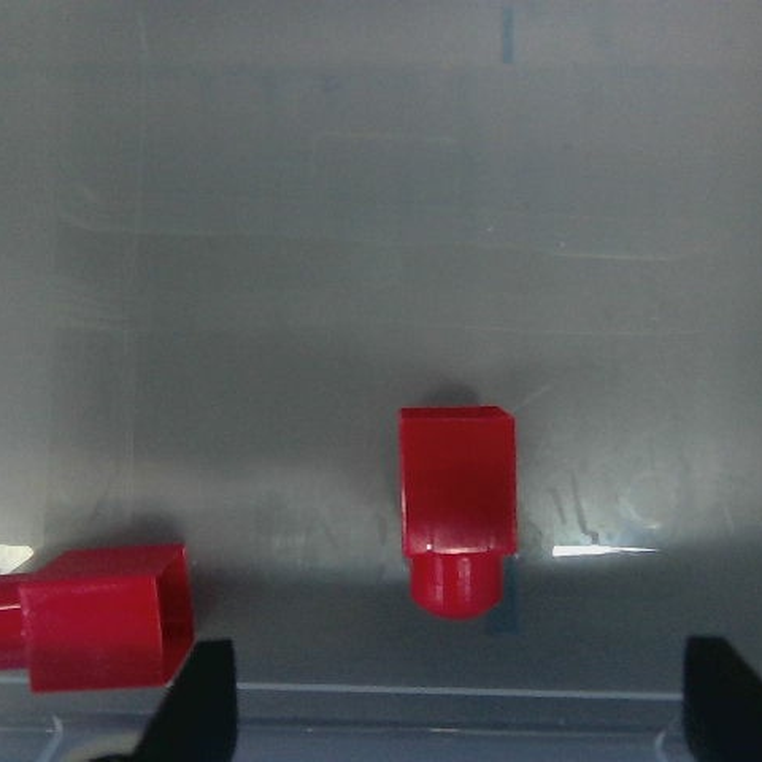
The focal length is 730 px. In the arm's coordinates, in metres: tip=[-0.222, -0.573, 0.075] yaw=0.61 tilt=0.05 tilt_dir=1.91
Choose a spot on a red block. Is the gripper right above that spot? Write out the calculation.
Red block: at (459, 524)
Spot straight below the gripper: (449, 588)
Error right in the image ≈ 0.002 m
Error up in the image ≈ 0.019 m
Image right, in the arm's axes = (cos(yaw), sin(yaw)) = (cos(0.61), sin(0.61)) = (0.820, 0.573)
Image up, in the arm's axes = (-sin(yaw), cos(yaw)) = (-0.573, 0.820)
Move = error right × image right + error up × image up = 0.002 × (0.820, 0.573) + 0.019 × (-0.573, 0.820) = (-0.009, 0.017) m
Target = tip + move = (-0.222, -0.573) + (-0.009, 0.017) = (-0.231, -0.556) m
Distance to move = √((-0.009)² + 0.017²) = 0.019 m
Lined up (within 0.02 m)? 0.019 < 0.02, so yes
